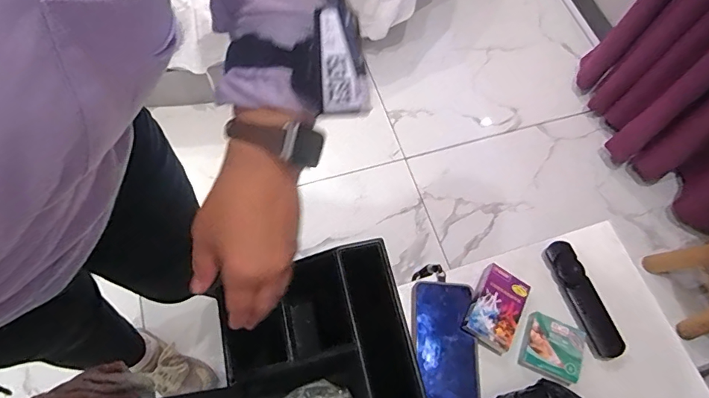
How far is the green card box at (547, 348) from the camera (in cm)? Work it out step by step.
Edge pixels: (523, 336), (582, 362)
Real size ≈ 7.7 cm
Size in the image = √((582 − 523)² + (362 − 336)²) = 64 px
Focal length ≈ 450 px
Depth = focal length × real size ÷ size in the image = 450 × 7.7 ÷ 64 = 54.1 cm
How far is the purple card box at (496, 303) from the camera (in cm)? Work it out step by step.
Edge pixels: (509, 272), (484, 344)
Real size ≈ 9.3 cm
Size in the image = √((509 − 484)² + (344 − 272)²) = 76 px
Depth = focal length × real size ÷ size in the image = 450 × 9.3 ÷ 76 = 55.1 cm
